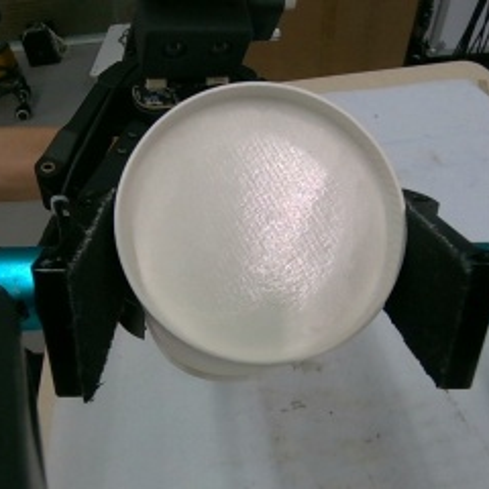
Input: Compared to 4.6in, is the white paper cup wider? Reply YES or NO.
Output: NO
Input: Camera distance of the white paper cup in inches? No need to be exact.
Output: 4
